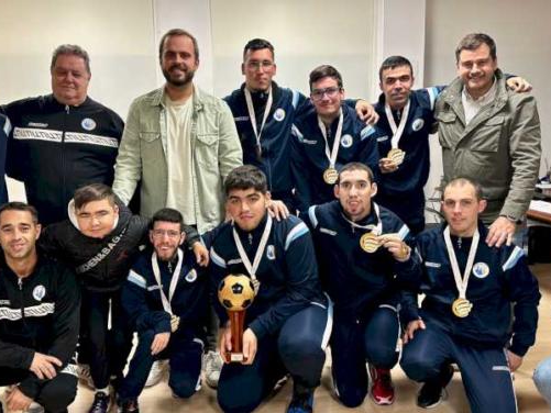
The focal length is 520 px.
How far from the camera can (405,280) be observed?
2742 mm

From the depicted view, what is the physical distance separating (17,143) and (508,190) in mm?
2753

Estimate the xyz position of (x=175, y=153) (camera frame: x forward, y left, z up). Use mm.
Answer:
(2918, 558, 297)

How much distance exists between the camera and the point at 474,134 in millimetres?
2856

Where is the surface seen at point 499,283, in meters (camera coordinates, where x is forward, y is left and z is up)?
(2.64, -1.14, -0.39)

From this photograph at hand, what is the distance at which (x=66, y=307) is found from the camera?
2526mm

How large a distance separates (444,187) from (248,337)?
1.28 meters

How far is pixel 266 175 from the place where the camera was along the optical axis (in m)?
3.18

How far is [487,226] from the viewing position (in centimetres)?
275

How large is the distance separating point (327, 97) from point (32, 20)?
4178 mm

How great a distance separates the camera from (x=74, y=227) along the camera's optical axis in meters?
2.66

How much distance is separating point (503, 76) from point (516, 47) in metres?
4.15

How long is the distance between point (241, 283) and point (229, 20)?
13.8ft

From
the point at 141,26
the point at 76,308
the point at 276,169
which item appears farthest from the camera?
the point at 141,26

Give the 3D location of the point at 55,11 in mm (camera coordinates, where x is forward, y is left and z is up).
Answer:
(5679, 2384, 2116)

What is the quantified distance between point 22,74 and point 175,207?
149 inches

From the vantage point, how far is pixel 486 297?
264 centimetres

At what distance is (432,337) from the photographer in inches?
104

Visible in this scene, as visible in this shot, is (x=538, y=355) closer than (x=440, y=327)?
No

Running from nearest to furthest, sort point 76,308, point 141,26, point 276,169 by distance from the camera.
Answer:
point 76,308 → point 276,169 → point 141,26

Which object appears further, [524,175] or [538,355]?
[538,355]

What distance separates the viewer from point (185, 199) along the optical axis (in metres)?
2.94
